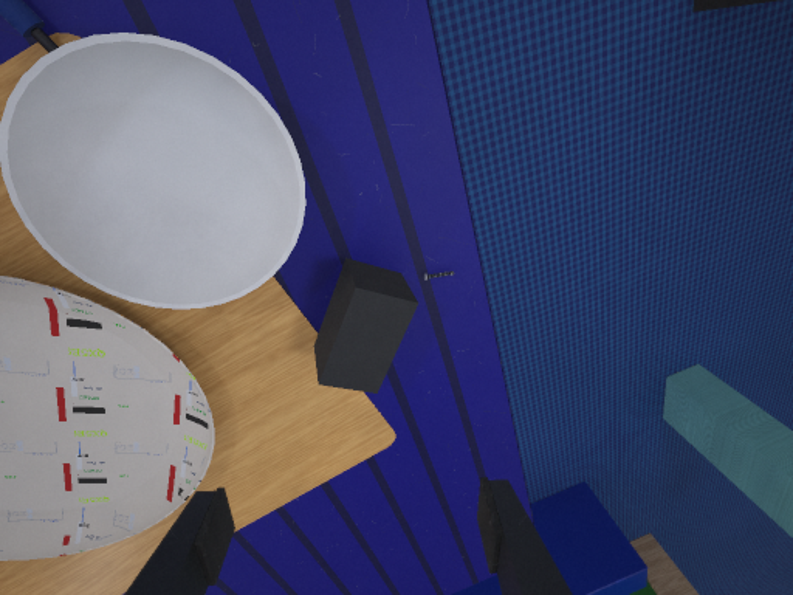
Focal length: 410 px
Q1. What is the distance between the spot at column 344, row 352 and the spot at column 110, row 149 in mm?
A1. 173

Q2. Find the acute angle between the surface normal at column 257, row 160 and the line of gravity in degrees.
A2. 38

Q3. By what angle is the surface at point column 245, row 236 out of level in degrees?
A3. 42

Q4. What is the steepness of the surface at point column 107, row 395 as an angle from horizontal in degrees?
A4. 0

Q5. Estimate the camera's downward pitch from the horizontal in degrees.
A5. 58

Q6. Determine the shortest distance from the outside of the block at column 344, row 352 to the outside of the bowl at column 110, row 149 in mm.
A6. 43

